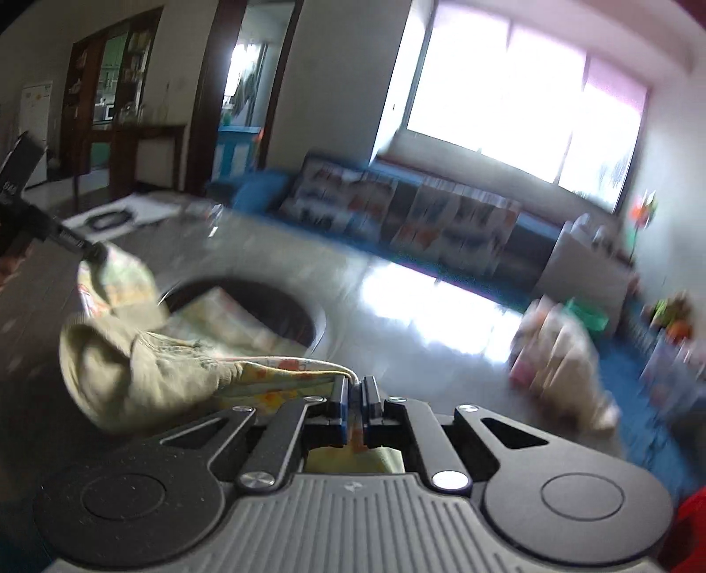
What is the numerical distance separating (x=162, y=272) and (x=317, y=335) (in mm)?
281

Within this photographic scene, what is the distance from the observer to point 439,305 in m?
0.597

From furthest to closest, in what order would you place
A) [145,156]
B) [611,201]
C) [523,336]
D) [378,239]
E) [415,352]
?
[145,156]
[611,201]
[378,239]
[523,336]
[415,352]

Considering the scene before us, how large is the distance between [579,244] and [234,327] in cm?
197.2

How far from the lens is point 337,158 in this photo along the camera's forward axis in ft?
6.729

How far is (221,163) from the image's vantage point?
321.2 centimetres

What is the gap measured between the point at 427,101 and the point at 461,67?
1.535ft

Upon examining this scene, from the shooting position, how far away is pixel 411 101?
7.882 ft

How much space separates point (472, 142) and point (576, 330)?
2.468 m

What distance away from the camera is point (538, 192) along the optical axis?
2.254m

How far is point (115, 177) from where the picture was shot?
8.054 feet

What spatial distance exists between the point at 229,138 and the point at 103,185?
1.677 metres

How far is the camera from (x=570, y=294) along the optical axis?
1595 millimetres

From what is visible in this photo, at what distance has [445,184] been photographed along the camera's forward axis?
178.6 cm

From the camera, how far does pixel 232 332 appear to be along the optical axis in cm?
39.6

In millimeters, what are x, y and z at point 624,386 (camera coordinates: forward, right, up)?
(1018, 1181, -356)

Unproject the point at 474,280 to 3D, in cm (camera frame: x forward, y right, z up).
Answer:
(164.9, 64.8, 12.2)

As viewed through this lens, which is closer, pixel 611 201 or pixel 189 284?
pixel 189 284

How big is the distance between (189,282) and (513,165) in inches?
106.06

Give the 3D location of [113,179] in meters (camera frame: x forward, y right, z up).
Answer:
(2.439, -2.336, 1.226)

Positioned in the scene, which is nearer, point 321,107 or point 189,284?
point 189,284

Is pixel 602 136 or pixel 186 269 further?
pixel 602 136

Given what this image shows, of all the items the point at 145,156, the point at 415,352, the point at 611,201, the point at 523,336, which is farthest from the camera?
the point at 145,156
